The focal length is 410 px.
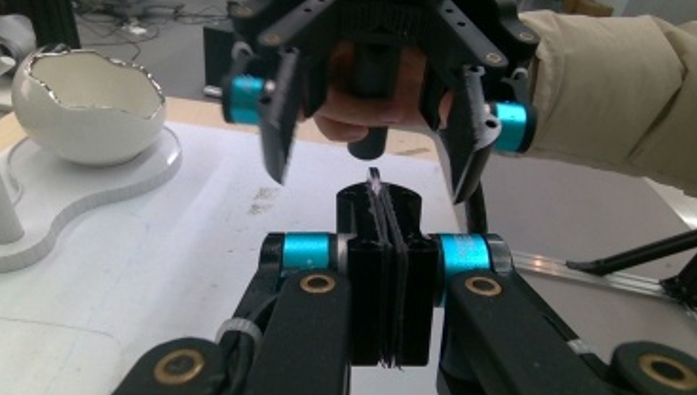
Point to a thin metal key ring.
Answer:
(373, 181)

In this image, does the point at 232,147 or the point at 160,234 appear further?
the point at 232,147

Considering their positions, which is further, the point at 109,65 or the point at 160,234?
the point at 109,65

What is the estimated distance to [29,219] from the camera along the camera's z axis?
0.337m

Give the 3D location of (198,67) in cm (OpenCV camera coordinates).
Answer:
(-98.8, -85.6, 266.2)

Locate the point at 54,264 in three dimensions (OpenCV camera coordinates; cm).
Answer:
(-23.6, 5.4, 31.8)

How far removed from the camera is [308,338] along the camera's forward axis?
0.185 feet

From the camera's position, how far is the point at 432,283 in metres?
0.081

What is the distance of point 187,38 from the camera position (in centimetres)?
312.2

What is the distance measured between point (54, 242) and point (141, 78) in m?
0.199

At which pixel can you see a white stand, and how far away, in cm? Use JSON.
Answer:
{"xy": [75, 200], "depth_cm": 36.5}

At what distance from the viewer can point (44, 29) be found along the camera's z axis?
7.616 feet

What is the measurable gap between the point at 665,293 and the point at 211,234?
1.742 m

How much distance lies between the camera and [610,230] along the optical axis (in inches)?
73.77

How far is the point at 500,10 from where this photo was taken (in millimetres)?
163

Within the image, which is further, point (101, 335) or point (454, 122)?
point (101, 335)

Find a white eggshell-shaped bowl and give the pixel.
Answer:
[88,105]

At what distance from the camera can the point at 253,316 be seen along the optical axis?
0.067 metres

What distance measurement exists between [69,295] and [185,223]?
11.3 cm

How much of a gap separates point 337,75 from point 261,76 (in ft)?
0.239
